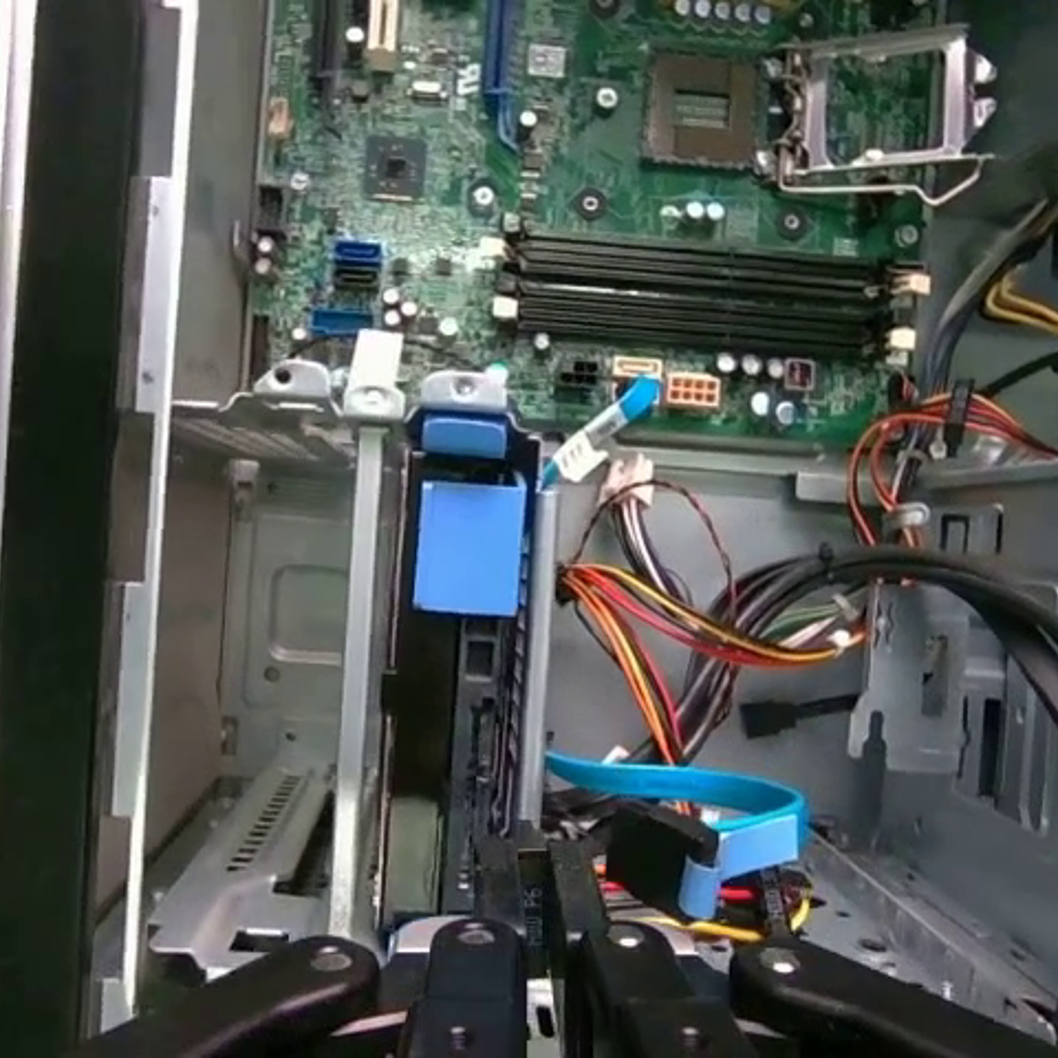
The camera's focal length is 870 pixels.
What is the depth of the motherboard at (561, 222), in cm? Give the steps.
Real size ≈ 24.3 cm
Edges: (254, 222), (922, 222)
Size in pixels = 922 - 254 = 668 px
Distance = focal length * real size / size in pixels = 870 * 24.3 / 668 = 31.6 cm
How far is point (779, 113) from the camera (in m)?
0.32
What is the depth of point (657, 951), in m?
0.11
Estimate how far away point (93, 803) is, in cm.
15.8
